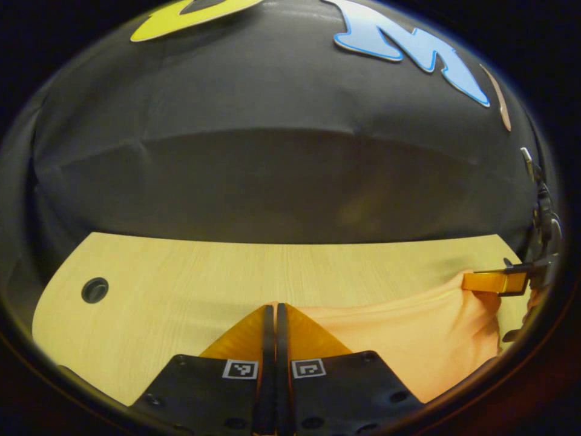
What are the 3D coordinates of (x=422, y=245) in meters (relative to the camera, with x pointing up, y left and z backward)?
(-0.060, -0.265, -0.319)

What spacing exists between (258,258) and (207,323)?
0.419 feet

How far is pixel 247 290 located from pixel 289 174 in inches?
7.08

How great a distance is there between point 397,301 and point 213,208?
0.303m

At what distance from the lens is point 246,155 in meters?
0.241

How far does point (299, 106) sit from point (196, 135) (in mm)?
147

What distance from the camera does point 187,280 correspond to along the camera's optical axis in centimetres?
21.3

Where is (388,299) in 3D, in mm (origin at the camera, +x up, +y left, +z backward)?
(-119, -132, -210)

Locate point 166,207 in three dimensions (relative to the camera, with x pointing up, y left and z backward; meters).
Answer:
(0.021, 0.199, -0.265)

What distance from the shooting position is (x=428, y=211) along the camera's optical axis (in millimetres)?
305

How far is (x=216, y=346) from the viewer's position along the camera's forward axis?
0.083 meters

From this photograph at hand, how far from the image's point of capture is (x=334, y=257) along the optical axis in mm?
280

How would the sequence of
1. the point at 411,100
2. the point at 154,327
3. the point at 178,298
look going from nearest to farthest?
the point at 154,327 → the point at 178,298 → the point at 411,100

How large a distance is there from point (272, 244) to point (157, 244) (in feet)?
0.646

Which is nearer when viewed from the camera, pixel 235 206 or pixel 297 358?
pixel 297 358

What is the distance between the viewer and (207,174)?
0.248 meters

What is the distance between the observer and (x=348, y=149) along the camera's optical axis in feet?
0.806

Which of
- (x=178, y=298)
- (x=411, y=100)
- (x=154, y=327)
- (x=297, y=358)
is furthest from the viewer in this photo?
(x=411, y=100)

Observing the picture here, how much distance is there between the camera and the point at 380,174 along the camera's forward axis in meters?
0.266

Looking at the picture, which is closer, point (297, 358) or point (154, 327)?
point (297, 358)

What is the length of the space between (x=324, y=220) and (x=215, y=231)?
0.174 metres

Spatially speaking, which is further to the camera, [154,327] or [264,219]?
[264,219]

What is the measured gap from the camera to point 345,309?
202 millimetres
